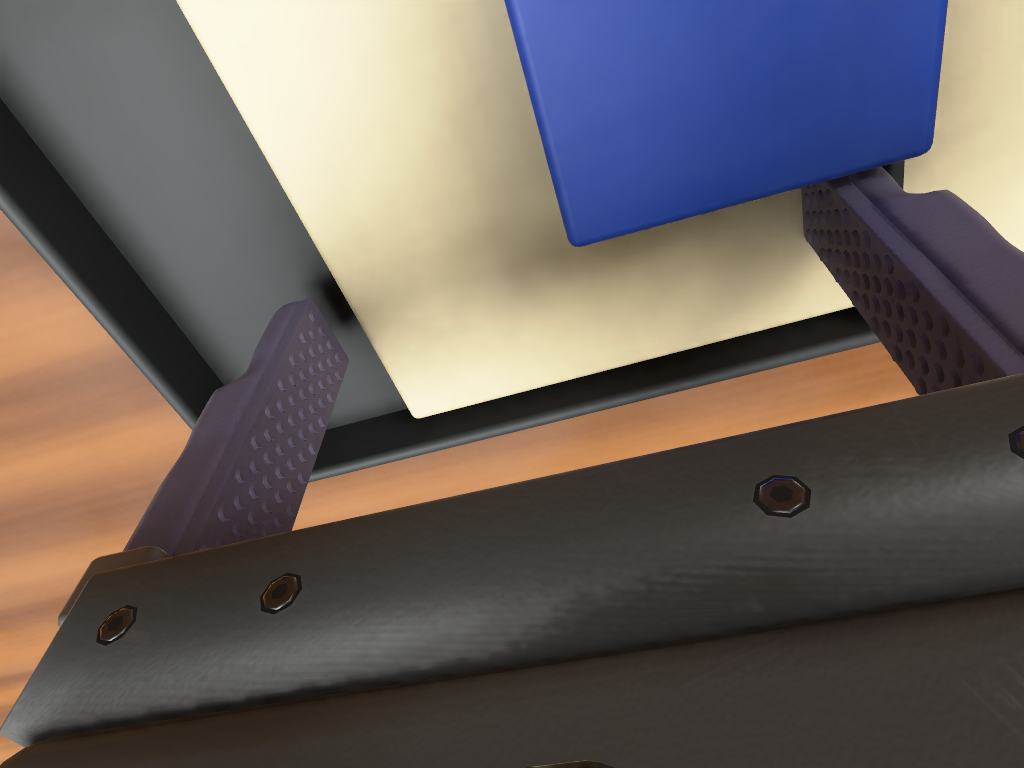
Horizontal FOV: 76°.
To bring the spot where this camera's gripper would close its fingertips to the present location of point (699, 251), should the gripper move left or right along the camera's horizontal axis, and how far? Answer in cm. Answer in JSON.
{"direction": "right", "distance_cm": 3.4}

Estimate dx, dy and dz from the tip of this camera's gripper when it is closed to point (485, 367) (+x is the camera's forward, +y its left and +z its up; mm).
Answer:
(16, 15, -22)

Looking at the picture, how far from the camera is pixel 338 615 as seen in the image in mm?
64

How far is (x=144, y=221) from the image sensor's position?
0.512 feet

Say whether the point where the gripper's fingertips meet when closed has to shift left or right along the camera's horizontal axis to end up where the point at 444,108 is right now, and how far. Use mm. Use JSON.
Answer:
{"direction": "left", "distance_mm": 21}

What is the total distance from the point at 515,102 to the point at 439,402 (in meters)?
0.078

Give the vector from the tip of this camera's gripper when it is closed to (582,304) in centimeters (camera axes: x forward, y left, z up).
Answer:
(0.5, -0.8, -0.8)

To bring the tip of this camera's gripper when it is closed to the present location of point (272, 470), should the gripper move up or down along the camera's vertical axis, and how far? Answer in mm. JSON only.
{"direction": "down", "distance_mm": 43}

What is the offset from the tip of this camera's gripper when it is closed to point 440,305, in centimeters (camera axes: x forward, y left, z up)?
(0.5, 2.5, -0.8)

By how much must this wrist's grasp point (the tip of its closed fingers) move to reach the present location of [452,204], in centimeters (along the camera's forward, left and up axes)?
(-1.1, 2.1, 1.1)

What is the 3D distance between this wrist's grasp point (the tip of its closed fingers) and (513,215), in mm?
16

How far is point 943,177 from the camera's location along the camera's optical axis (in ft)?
0.447

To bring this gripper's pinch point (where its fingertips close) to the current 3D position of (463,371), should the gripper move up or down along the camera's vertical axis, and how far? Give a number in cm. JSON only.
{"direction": "down", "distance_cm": 2.3}

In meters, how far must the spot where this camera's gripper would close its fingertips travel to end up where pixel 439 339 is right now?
0.032

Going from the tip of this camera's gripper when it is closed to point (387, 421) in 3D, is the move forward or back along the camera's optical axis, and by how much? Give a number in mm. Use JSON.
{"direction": "forward", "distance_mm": 42}

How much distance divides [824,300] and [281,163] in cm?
12.5

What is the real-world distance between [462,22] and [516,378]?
0.082 meters

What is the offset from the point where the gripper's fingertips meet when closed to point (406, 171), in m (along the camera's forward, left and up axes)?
(-0.015, 0.030, 0.017)

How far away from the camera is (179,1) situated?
0.379 feet

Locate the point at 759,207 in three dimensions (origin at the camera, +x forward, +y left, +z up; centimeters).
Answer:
(14.0, -5.3, 3.8)
